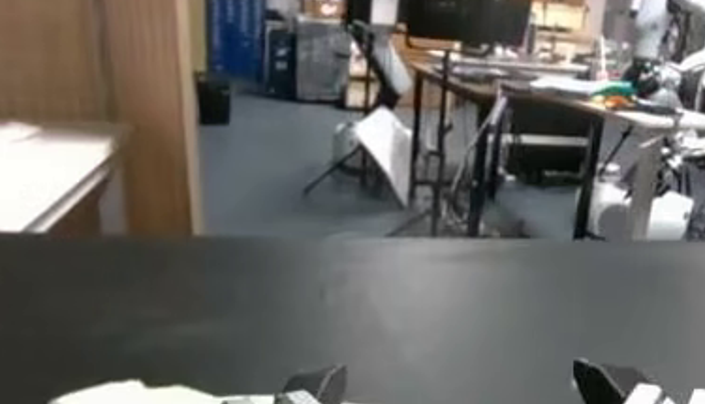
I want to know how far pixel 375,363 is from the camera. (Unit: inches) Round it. Roughly 18 inches.
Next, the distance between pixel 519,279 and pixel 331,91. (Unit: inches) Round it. Roughly 237 inches.
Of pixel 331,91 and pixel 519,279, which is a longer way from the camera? Pixel 331,91.
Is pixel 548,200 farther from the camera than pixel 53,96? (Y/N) Y.
